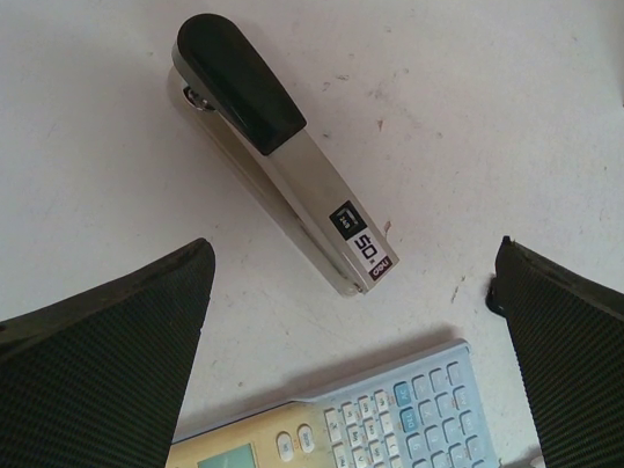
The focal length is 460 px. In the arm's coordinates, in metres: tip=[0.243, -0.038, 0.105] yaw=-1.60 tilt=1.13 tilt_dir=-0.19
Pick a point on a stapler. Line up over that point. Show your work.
Stapler: at (224, 86)
Spot straight below the gripper: (292, 269)
Gap right in the picture ≈ -0.043 m
Gap up in the picture ≈ 0.071 m
Picture right, in the arm's axes = (cos(yaw), sin(yaw)) = (cos(-1.60), sin(-1.60)) = (-0.029, -1.000)
Picture up, in the arm's axes = (-sin(yaw), cos(yaw)) = (1.000, -0.029)
Move = gap right · picture right + gap up · picture up = -0.043 · (-0.029, -1.000) + 0.071 · (1.000, -0.029) = (0.072, 0.041) m
New position = tip + move = (0.243, -0.038) + (0.072, 0.041) = (0.315, 0.003) m
Length of the move = √(0.072² + 0.041²) = 0.083 m
Already lined up (within 0.02 m)? 0.083 ≥ 0.02, so no
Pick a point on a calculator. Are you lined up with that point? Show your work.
Calculator: at (409, 416)
Spot straight below the gripper: (292, 269)
Gap right in the picture ≈ 0.059 m
Gap up in the picture ≈ -0.073 m
Picture right, in the arm's axes = (cos(yaw), sin(yaw)) = (cos(-1.60), sin(-1.60)) = (-0.029, -1.000)
Picture up, in the arm's axes = (-sin(yaw), cos(yaw)) = (1.000, -0.029)
Move = gap right · picture right + gap up · picture up = 0.059 · (-0.029, -1.000) + (-0.073) · (1.000, -0.029) = (-0.075, -0.057) m
New position = tip + move = (0.243, -0.038) + (-0.075, -0.057) = (0.168, -0.095) m
Length of the move = √((-0.075)² + (-0.057)²) = 0.094 m
Lined up (within 0.02 m)? 0.094 ≥ 0.02, so no
